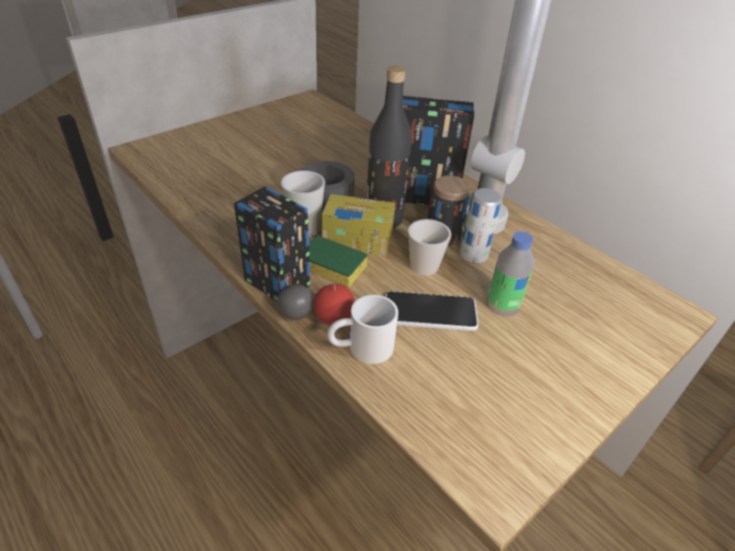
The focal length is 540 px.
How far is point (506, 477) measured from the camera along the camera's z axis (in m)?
0.681

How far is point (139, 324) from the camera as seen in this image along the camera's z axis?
1834 millimetres

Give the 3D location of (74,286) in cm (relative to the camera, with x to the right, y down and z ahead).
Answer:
(-106.2, 3.8, 195.8)

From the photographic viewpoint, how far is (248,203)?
82.3 centimetres

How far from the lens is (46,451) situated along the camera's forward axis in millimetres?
1474

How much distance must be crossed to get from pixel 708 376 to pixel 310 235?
59.20 inches

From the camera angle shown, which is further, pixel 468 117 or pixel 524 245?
pixel 468 117

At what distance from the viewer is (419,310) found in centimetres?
88.4

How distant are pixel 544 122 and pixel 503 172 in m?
0.347

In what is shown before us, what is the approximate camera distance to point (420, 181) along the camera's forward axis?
1.094 metres

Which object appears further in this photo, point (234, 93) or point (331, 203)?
point (234, 93)

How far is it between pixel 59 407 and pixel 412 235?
1249 millimetres

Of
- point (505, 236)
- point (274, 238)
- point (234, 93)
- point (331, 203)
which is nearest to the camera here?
point (274, 238)

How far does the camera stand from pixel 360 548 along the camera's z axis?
1322mm

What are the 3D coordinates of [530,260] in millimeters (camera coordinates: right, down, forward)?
(251, -23, 831)

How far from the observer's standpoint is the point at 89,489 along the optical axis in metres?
1.400

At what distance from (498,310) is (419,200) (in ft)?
1.099
